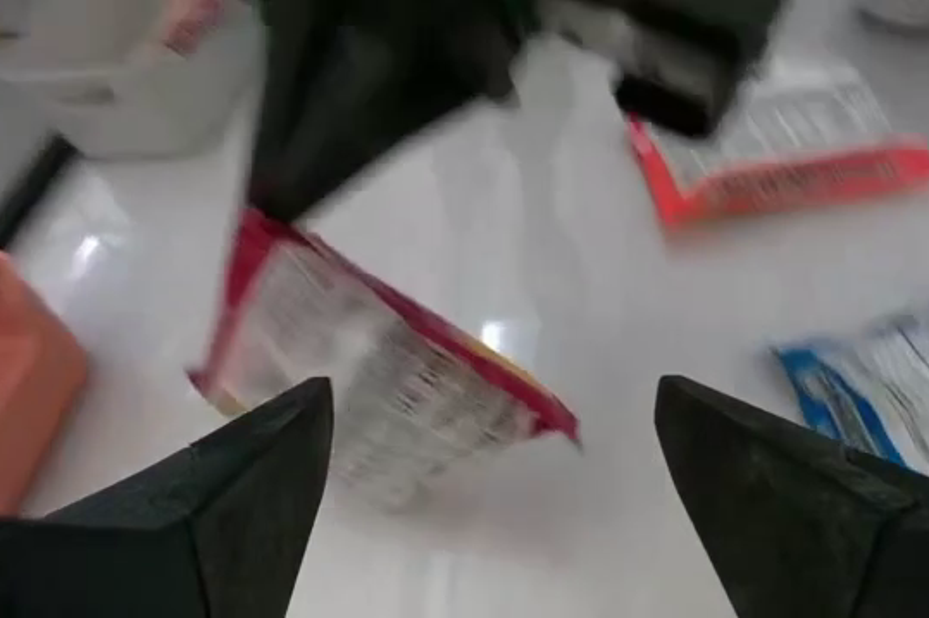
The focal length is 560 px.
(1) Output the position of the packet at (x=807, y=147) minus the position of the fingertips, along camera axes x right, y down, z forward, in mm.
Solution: 181, -108, 186
